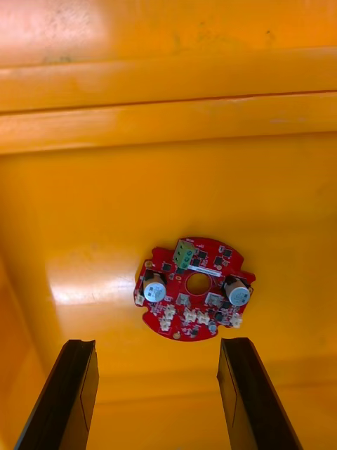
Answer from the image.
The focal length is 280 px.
(1) Any idea how wide the round red circuit board located at (184, 300) is?
Solution: 8.3 centimeters
